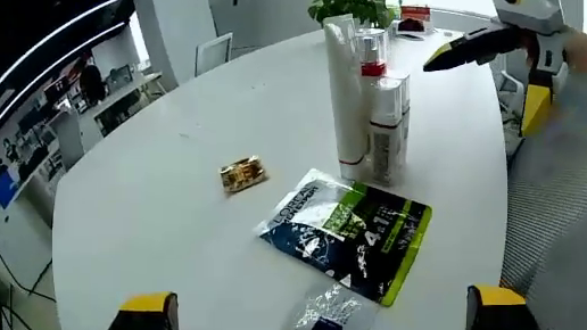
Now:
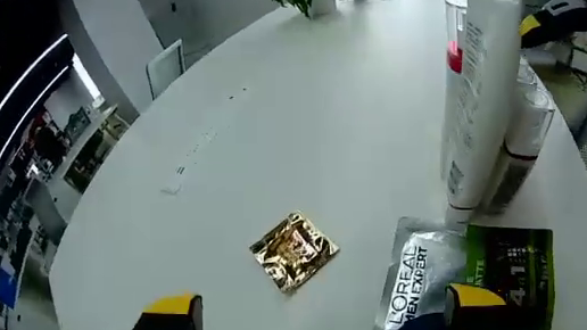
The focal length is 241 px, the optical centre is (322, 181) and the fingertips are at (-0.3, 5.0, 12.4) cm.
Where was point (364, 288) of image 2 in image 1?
[270, 199]
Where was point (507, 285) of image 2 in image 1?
[368, 228]
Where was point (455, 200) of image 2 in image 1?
[339, 155]
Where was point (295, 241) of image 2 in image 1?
[247, 169]
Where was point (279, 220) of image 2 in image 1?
[244, 158]
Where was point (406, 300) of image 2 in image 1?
[289, 211]
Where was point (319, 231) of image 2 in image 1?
[262, 166]
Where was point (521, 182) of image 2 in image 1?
[390, 152]
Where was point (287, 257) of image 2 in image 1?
[238, 176]
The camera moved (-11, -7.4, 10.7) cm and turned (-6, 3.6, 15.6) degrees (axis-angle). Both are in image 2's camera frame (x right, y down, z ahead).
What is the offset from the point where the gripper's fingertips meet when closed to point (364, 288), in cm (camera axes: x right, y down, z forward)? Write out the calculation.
Same point in image 1: (270, 199)
Lens distortion: small
With the camera's turn undone = (270, 199) rotated by (6, -3.6, -15.6) degrees = (258, 190)
Parallax in x = 258 − 364 = -106 px
Pixels from centre = 258 − 322 = -64 px
Depth = (focal length × move right − pixels from centre × move ahead) ÷ parallax = (241 × (-11) − (-64) × 10.7) ÷ (-106) = (-2651 − (-684.8)) ÷ (-106) = -1966.2 ÷ (-106) = 18.5 cm
Right of the camera ≈ 3.5 cm
Down from the camera ≈ 8.9 cm
Offset = (right, down, depth) − fingertips = (3.5, 8.9, 18.5) − (-0.3, 5.0, 12.4) = (3.8, 3.9, 6.1) cm
Between the fingers? no
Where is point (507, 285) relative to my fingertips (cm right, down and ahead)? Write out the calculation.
Same point in image 1: (368, 228)
Lens distortion: too large to triangulate
Estimated depth ≈ 13.5 cm
Right of the camera ≈ 14.7 cm
Down from the camera ≈ 8.2 cm
Offset = (right, down, depth) − fingertips = (14.7, 8.2, 13.5) − (-0.3, 5.0, 12.4) = (15.0, 3.2, 1.1) cm
Between the fingers? no
